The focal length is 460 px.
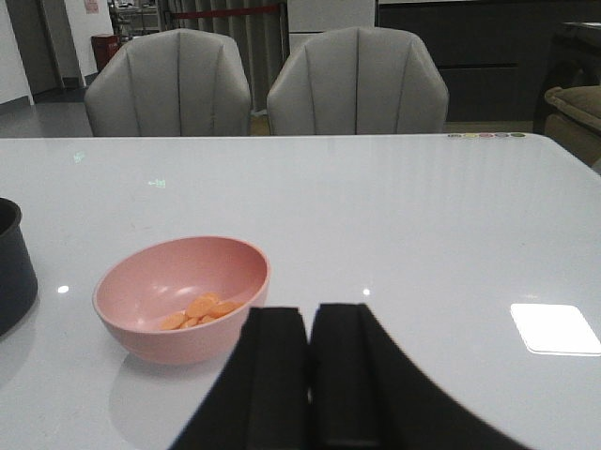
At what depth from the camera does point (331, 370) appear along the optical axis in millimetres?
85

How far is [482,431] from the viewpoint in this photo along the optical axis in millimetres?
68

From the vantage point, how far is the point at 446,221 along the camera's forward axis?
55.6 centimetres

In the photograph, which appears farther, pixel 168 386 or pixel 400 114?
pixel 400 114

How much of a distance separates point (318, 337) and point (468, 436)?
3.4 cm

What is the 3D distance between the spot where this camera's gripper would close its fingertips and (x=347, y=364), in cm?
3.1

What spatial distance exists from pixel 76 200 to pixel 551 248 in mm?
614

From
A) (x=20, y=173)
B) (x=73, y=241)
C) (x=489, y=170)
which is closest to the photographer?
(x=73, y=241)

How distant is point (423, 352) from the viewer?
0.361 m

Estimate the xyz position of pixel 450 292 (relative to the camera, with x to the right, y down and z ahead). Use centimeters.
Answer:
(14.1, 7.3, 42.9)

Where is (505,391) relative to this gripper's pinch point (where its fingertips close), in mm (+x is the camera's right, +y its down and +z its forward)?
(141, 92, 208)

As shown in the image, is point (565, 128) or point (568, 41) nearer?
point (565, 128)

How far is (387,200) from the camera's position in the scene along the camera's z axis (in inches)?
24.36

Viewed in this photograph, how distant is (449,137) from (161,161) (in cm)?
52.1

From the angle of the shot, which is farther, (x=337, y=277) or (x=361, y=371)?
(x=337, y=277)

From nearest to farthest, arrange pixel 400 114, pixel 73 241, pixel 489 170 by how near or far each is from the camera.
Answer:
1. pixel 73 241
2. pixel 489 170
3. pixel 400 114

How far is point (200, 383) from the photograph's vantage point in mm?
343

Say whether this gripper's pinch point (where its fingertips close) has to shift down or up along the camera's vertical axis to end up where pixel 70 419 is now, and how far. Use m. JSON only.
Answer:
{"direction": "down", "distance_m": 0.109}

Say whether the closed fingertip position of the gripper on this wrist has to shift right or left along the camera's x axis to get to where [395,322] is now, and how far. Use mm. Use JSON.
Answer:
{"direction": "right", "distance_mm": 80}

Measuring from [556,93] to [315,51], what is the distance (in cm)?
74.8

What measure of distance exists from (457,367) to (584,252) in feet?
0.769

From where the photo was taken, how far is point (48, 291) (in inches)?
18.21

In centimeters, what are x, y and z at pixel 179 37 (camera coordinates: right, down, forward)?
(-33.7, -50.3, 132.3)

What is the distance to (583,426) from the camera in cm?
29.6

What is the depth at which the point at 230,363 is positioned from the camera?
0.292ft

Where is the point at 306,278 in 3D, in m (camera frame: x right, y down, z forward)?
(0.008, 0.065, 0.460)

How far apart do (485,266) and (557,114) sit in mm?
1133
